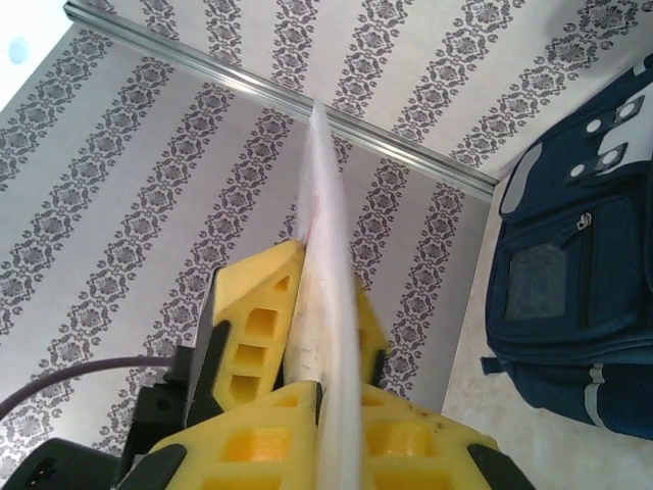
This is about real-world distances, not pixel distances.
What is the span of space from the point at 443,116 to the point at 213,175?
17.87 inches

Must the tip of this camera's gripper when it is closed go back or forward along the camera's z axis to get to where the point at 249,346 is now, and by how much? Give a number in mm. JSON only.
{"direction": "forward", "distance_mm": 42}

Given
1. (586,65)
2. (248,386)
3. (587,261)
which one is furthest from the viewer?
(586,65)

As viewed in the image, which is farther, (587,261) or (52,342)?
(52,342)

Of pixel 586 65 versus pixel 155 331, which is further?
pixel 155 331

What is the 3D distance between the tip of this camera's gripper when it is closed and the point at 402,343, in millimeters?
698

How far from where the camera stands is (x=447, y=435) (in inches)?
2.59

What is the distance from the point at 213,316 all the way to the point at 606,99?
0.475 m

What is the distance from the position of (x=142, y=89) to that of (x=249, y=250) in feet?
1.306

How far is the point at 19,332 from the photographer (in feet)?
2.125

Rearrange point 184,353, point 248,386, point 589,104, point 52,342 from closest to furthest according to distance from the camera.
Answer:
point 248,386, point 184,353, point 589,104, point 52,342

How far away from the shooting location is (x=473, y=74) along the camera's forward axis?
25.48 inches

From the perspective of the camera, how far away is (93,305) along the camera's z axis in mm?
678

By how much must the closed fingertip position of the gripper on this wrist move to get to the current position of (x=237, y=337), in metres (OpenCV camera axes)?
(-0.030, -0.006, 0.038)

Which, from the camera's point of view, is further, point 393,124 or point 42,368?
point 393,124

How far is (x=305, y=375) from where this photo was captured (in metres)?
0.110

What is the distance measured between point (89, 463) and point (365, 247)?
2.120 feet

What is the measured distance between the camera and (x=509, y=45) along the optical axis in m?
0.581

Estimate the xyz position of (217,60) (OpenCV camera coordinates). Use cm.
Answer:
(-22.6, -39.1, 82.6)

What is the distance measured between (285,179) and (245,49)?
0.854ft

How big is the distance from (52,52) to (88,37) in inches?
2.94

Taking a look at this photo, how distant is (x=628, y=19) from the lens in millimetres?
495

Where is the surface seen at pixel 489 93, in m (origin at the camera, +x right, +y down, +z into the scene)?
(0.273, -0.262, 0.669)

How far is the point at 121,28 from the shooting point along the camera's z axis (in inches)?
31.82

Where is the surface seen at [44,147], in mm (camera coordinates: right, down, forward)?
(-522, -188, 734)

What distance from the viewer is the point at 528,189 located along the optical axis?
456 mm

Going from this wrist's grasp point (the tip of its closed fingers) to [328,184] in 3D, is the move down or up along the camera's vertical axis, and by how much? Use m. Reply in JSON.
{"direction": "up", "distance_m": 0.053}
